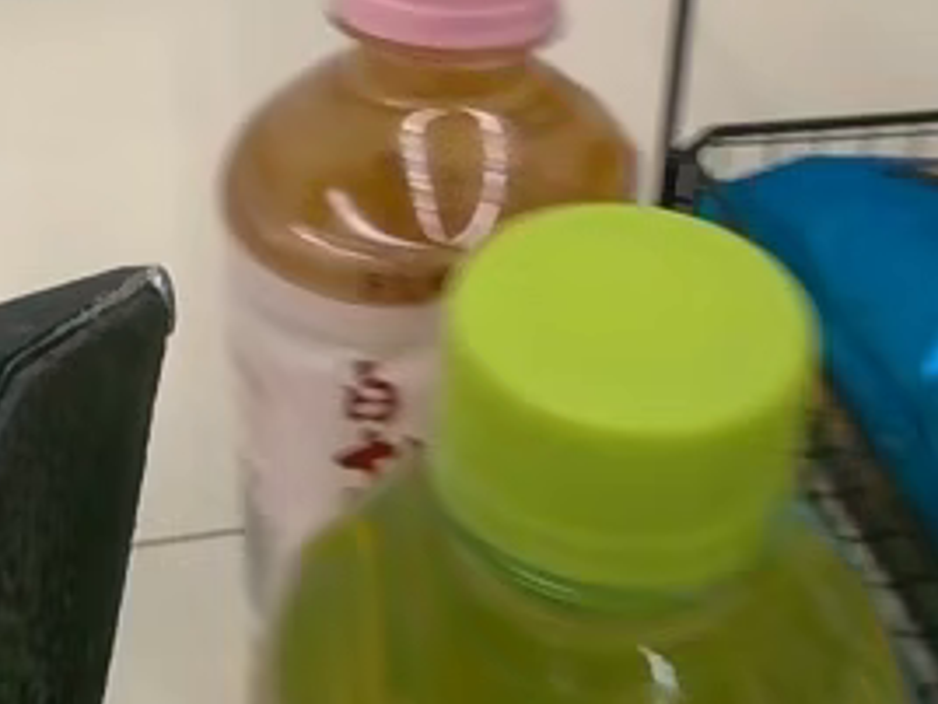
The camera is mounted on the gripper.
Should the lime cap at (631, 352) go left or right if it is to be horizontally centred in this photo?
left

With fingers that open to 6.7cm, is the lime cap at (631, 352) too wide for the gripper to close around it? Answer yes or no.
no

